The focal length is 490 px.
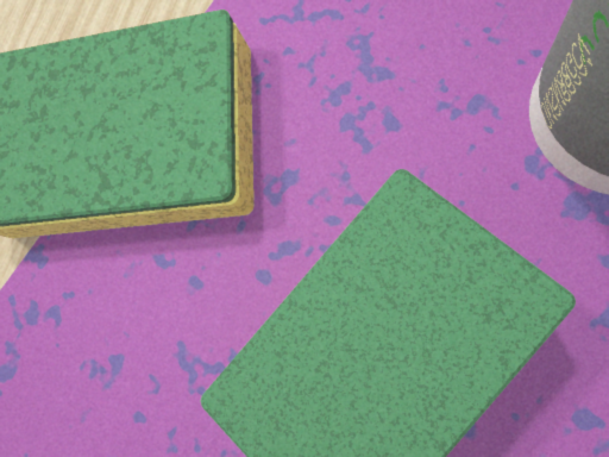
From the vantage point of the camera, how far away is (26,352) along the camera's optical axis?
0.20m

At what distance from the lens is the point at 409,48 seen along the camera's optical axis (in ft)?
0.62

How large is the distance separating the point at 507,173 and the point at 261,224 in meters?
0.09

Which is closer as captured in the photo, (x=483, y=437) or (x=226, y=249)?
(x=483, y=437)

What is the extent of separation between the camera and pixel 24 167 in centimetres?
18.6

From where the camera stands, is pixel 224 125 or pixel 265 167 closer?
pixel 224 125

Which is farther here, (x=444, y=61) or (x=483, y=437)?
(x=444, y=61)

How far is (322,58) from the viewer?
7.71 inches

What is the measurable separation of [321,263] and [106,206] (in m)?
0.09

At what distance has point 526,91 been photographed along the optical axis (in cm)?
17.5

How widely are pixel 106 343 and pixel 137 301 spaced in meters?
0.02

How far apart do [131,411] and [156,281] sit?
49mm

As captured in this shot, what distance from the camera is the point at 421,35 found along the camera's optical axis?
0.618 feet

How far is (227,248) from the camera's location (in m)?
0.19

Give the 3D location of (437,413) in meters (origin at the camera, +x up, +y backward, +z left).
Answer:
(-0.047, -0.125, -0.034)

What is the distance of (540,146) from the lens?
16.9 cm

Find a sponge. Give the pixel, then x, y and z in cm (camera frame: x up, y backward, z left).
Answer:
(389,337), at (-2.9, -13.1, -2.3)

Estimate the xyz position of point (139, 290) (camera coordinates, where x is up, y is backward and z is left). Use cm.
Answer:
(-2.5, -19.4, 6.5)
